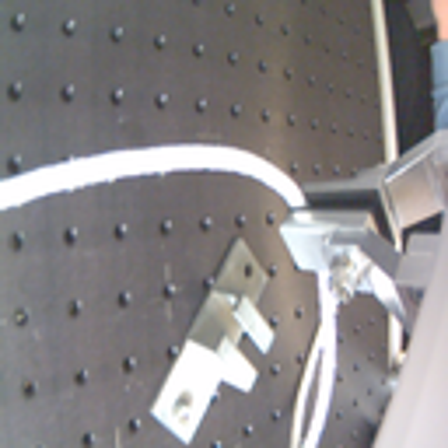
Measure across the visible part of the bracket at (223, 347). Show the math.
Physical span ≈ 3.8 cm
Opposite edges: (189, 330), (251, 361)
Span in the image = √((251 − 189)² + (361 − 330)²) = 69 px
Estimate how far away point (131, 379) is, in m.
0.181
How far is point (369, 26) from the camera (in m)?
0.337
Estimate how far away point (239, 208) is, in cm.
22.7
